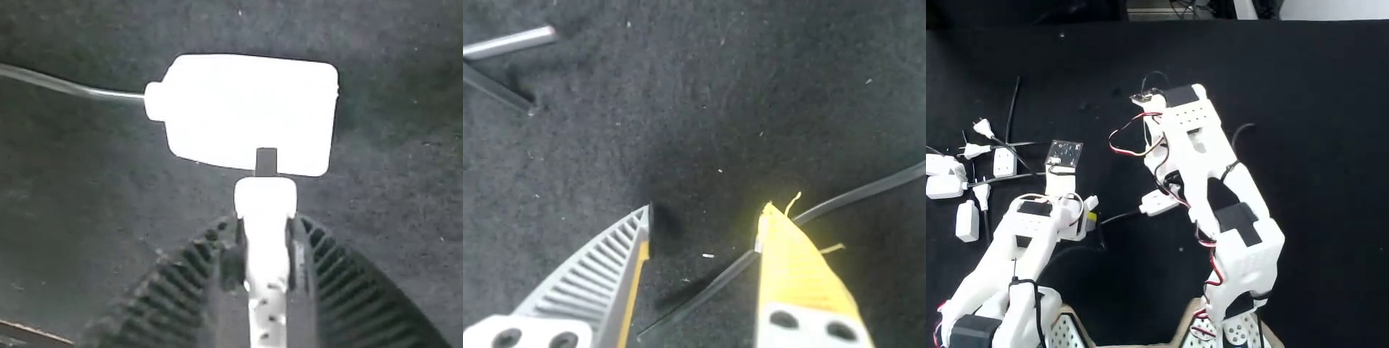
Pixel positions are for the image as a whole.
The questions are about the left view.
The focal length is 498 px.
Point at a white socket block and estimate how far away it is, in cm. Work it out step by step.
Pixel: (250, 116)
Opposite edges: (144, 101), (334, 121)
Span in the image = sqrt((334 - 144)**2 + (121 - 101)**2) = 191 px
Physical span ~ 5.5 cm
Depth = focal length * physical span / span in the image = 498 * 5.5 / 191 = 14.3 cm
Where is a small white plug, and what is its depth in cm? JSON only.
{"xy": [264, 227], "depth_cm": 12.9}
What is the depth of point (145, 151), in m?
0.172
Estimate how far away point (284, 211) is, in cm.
13.1
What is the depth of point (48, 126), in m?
0.169
